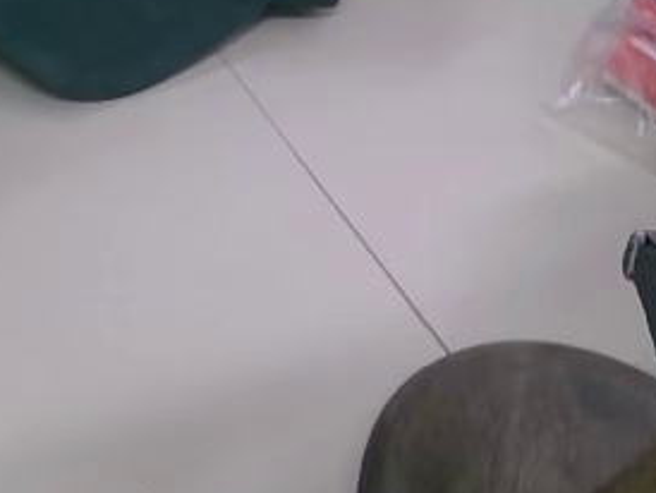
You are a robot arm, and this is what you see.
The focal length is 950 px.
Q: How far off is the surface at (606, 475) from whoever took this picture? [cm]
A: 33.4cm
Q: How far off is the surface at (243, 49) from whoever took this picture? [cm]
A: 46.1cm
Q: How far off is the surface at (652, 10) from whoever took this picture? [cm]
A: 50.1cm
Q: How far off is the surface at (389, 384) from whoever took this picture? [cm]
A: 34.9cm
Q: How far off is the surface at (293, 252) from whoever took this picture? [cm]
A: 37.7cm
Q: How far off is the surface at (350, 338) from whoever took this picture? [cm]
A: 35.8cm
